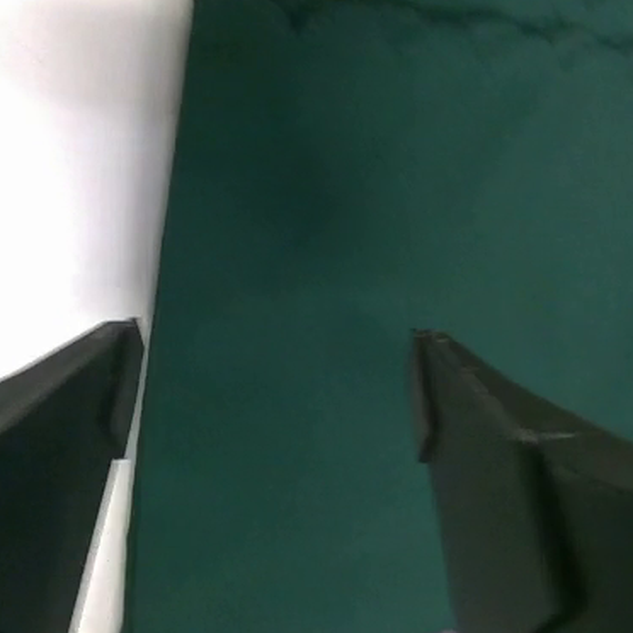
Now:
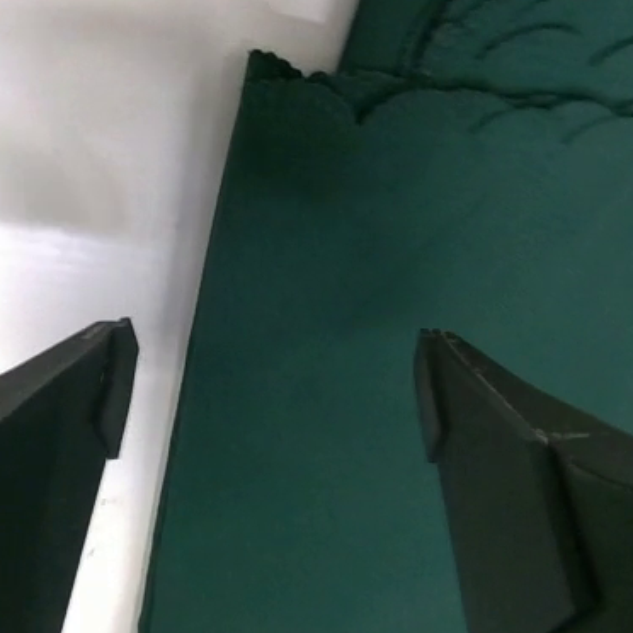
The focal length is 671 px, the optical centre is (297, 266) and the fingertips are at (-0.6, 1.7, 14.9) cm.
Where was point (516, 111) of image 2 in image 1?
[435, 28]
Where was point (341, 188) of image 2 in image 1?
[286, 95]
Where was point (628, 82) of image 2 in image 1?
[531, 3]
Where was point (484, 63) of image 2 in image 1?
out of view
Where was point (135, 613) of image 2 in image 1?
[120, 571]
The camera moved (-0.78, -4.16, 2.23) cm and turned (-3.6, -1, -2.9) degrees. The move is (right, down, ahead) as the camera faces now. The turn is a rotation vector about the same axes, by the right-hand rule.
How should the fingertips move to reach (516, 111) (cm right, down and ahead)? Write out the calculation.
In image 1: (435, 28)
Lens distortion: small
Without the rotation = (435, 28) rotated by (3.6, 1, 2.9) degrees = (464, -14)
Disparity in y = -14 - 111 = -125 px
Pixels from centre = -14 - 266 = -280 px
Depth = (focal length * move down - pixels from centre * move ahead) / disparity = (671 * (-4.16) - (-280) * 2.23) / (-125) = (-2791.36 - (-624.4)) / (-125) = -2166.96 / (-125) = 17.3 cm
Right of the camera = (x - centre x) * depth / focal length = (516 - 297) * 17.3 / 671 = 5.6 cm
Down from the camera = (y - centre y) * depth / focal length = (111 - 266) * 17.3 / 671 = -4.0 cm
From the fingertips = (right, down, depth) - fingertips = (5.6, -4.0, 17.3) - (-0.6, 1.7, 14.9) = (6.2, -5.7, 2.4) cm
Would the fingertips close on that exact spot? no
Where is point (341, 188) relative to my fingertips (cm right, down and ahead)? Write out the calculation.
In image 1: (286, 95)
Lens distortion: small
Without the rotation = (286, 95) rotated by (3.6, 1, 2.9) degrees = (308, 49)
Disparity in y = 49 - 188 = -139 px
Pixels from centre = 49 - 266 = -217 px
Depth = (focal length * move down - pixels from centre * move ahead) / disparity = (671 * (-4.16) - (-217) * 2.23) / (-139) = (-2791.36 - (-483.91)) / (-139) = -2307.45 / (-139) = 16.6 cm
Right of the camera = (x - centre x) * depth / focal length = (341 - 297) * 16.6 / 671 = 1.1 cm
Down from the camera = (y - centre y) * depth / focal length = (188 - 266) * 16.6 / 671 = -1.9 cm
From the fingertips = (right, down, depth) - fingertips = (1.1, -1.9, 16.6) - (-0.6, 1.7, 14.9) = (1.7, -3.6, 1.7) cm
Would the fingertips close on that exact spot? no
